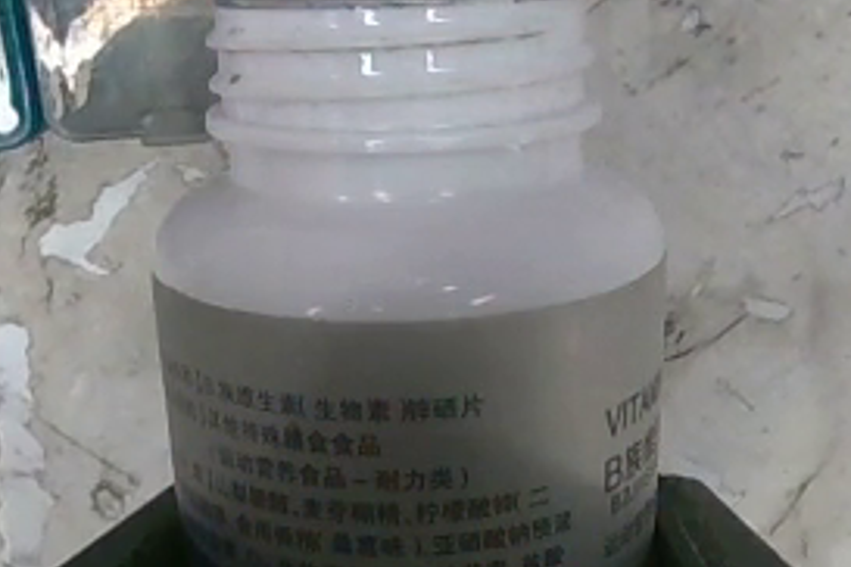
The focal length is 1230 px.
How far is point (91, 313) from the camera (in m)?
0.17
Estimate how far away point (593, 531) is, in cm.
11.2
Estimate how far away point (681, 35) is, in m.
0.16
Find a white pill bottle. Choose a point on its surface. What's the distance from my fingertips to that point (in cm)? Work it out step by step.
Where the fingertips would meet: at (432, 505), depth ≈ 14.9 cm
White pill bottle: at (413, 303), depth ≈ 10.0 cm
Forward = object depth - fingertip depth = 10.0 - 14.9 = -4.9 cm
Right of the fingertips ≈ 0.1 cm
Down from the fingertips ≈ -2.2 cm
Straight-line distance = √(forward² + right² + down²) = √((-4.9)² + 0.1² + (-2.2)²) = 5.4 cm
